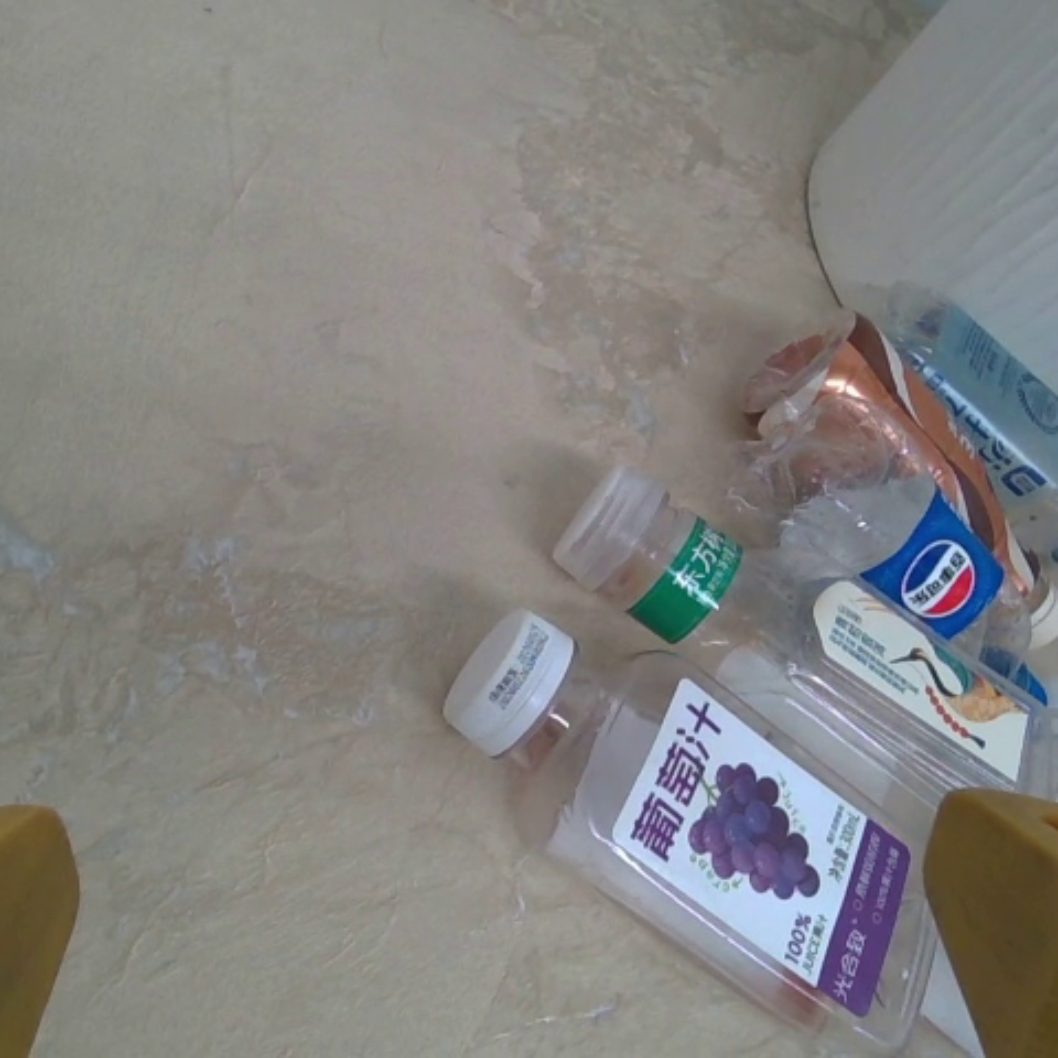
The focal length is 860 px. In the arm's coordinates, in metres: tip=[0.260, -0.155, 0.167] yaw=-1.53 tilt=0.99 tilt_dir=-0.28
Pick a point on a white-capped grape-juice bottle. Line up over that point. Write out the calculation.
White-capped grape-juice bottle: at (666, 792)
Going straight down, the gripper lands at: (230, 898)
Gap right in the picture ≈ 0.104 m
Gap up in the picture ≈ 0.027 m
Picture right, in the arm's axes = (cos(yaw), sin(yaw)) = (cos(-1.53), sin(-1.53)) = (0.041, -0.999)
Picture up, in the arm's axes = (-sin(yaw), cos(yaw)) = (0.999, 0.041)
Move = gap right · picture right + gap up · picture up = 0.104 · (0.041, -0.999) + 0.027 · (0.999, 0.041) = (0.031, -0.103) m
Goal = tip + move = (0.260, -0.155) + (0.031, -0.103) = (0.291, -0.258) m
Length of the move = √(0.031² + (-0.103)²) = 0.108 m
Lined up before moving (within 0.02 m)? 0.108 ≥ 0.02, so no
